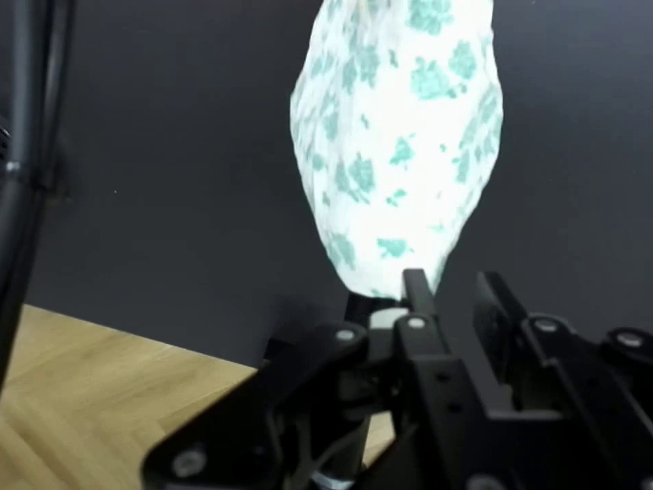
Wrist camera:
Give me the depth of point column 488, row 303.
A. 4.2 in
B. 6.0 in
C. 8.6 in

B. 6.0 in

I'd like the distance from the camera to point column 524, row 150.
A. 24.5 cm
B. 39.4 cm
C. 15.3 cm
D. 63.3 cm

B. 39.4 cm

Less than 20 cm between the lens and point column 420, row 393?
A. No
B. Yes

B. Yes

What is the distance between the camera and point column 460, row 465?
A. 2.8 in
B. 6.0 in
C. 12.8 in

A. 2.8 in

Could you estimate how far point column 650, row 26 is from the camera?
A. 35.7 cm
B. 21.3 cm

A. 35.7 cm

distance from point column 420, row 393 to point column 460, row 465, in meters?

0.021 m.

